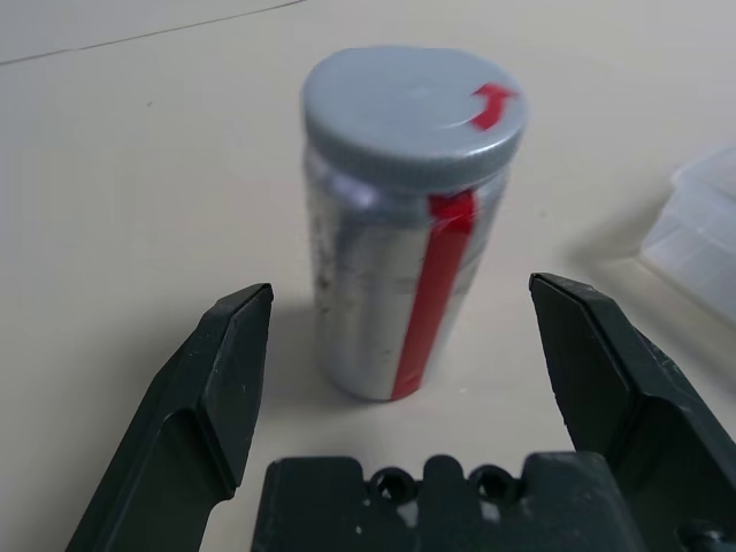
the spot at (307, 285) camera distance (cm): 20.2
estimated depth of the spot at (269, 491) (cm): 6.2
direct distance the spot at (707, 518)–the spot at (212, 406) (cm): 7.9
